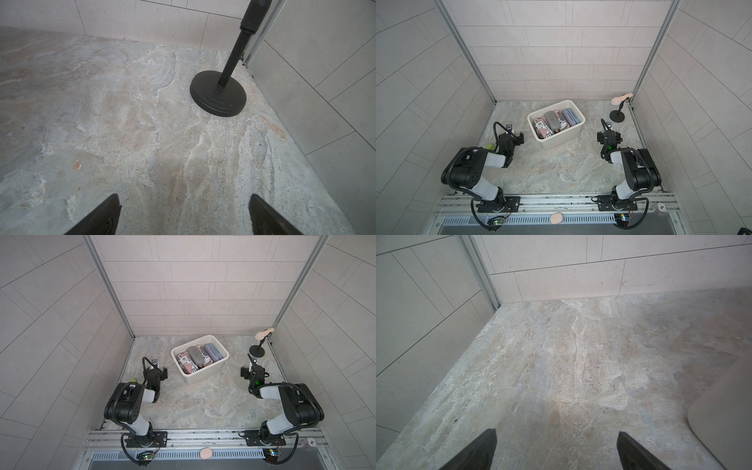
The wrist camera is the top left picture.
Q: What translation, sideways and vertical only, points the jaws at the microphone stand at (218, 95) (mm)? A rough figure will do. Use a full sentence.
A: The sideways and vertical offset from the gripper's axis to the microphone stand at (218, 95) is 65 millimeters right and 24 millimeters up.
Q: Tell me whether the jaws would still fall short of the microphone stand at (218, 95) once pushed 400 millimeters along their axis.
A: no
